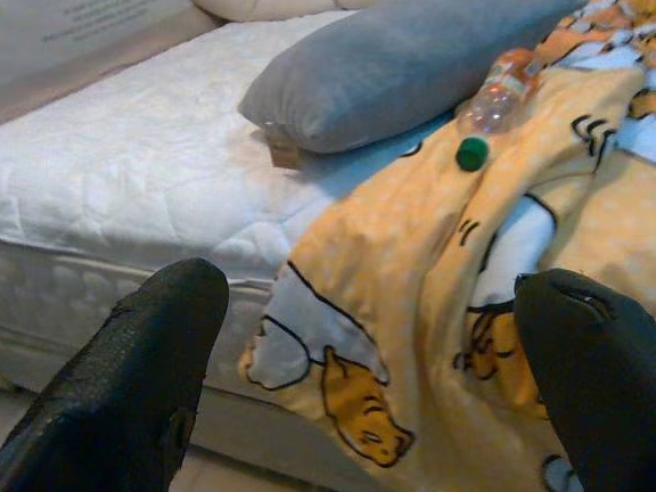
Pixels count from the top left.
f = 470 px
Out of the green cap @ (x=473, y=152) and the bottle, the wider one in real life is the bottle.
The side of the image the pillow @ (x=382, y=70) must move toward to reach the bottle is the right.
to get centred horizontally in the frame, the green cap @ (x=473, y=152) needs to go left.
